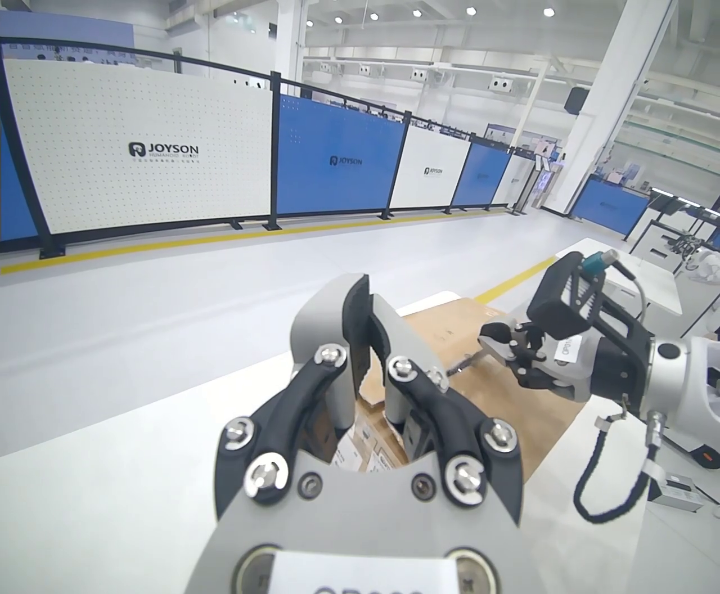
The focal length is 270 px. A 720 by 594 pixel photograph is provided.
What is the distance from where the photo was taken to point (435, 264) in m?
2.516

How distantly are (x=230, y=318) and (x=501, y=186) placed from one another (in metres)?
4.970

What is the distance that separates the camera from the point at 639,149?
4.703 meters

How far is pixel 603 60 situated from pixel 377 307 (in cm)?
686.0

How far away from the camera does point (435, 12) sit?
514.1 cm

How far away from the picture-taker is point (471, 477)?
2.27 inches

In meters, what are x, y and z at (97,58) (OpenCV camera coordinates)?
(-1.454, -1.282, 1.257)

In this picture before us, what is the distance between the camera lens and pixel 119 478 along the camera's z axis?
297 millimetres

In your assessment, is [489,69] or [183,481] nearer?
[183,481]

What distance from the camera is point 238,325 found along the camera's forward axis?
1.373 metres

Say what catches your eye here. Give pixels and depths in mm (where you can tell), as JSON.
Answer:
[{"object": "cable", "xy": [638, 495]}, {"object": "box", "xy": [507, 405], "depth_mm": 310}]

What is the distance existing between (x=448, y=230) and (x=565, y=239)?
2177 millimetres

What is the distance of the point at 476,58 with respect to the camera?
17.289 feet

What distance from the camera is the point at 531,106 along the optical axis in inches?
198.11

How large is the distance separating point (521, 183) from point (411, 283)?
440.7 cm

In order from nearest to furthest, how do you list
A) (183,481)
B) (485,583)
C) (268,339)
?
(485,583)
(183,481)
(268,339)

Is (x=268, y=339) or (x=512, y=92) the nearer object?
(x=268, y=339)

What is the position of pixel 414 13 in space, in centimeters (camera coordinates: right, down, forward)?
(97.1, -598.2, 524.9)
